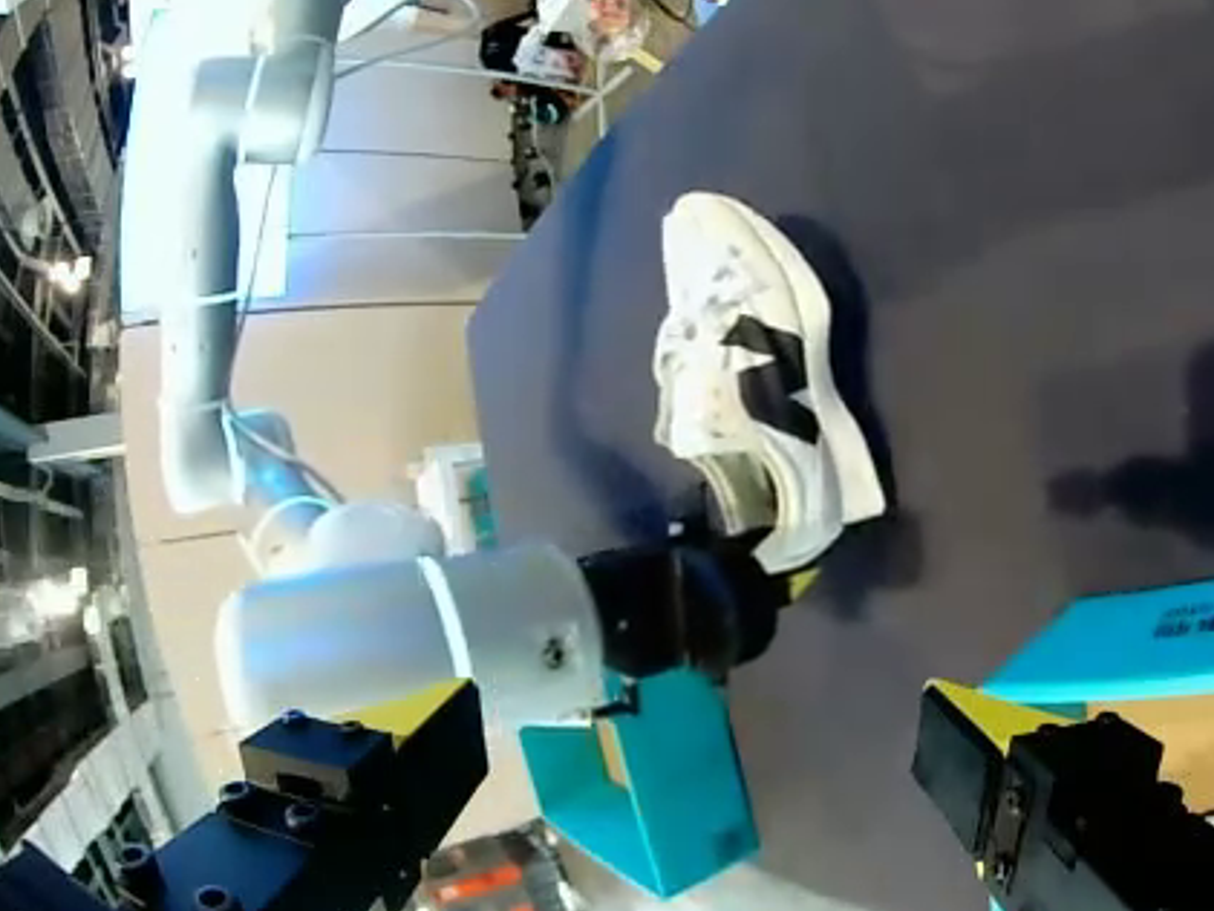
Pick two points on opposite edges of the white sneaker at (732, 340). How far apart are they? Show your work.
Actual span ≈ 28.7 cm
Opposite edges: (690, 193), (799, 567)
Span in pixels = √((799 - 690)² + (567 - 193)²) = 390 px
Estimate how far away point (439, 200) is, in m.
2.39
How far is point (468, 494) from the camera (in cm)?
194.9
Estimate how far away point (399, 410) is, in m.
2.15
